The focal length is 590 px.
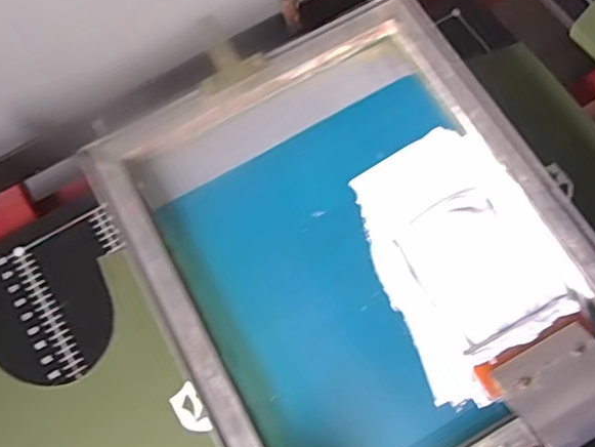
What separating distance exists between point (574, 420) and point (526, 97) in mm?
436

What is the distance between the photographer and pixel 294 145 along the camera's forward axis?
699 millimetres

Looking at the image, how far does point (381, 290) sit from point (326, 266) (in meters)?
0.065

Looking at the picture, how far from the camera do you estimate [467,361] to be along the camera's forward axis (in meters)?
0.551

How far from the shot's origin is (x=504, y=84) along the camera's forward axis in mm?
766

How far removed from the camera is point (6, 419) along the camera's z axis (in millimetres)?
656

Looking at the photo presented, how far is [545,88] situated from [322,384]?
1.519 feet

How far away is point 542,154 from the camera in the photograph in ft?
2.493

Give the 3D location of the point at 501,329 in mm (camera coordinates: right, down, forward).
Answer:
(202, 105, 558)

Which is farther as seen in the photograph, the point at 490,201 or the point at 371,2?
the point at 371,2

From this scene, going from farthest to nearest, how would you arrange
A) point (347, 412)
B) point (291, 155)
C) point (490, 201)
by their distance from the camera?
point (291, 155)
point (490, 201)
point (347, 412)

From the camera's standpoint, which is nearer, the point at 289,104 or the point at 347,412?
the point at 347,412

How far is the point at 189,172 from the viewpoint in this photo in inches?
27.68

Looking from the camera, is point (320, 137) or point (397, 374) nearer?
point (397, 374)

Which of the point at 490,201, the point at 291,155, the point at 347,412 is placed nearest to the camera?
the point at 347,412

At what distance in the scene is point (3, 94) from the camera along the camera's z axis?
2.754 feet

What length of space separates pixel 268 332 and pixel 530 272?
0.275 m

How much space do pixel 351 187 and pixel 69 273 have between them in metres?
0.345

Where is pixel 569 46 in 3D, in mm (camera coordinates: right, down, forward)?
(371, -238, 793)

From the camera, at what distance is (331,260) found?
2.048ft

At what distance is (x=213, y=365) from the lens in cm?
56.9

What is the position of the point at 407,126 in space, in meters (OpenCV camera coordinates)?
(0.128, -0.109, 0.679)

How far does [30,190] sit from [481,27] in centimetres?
63.0
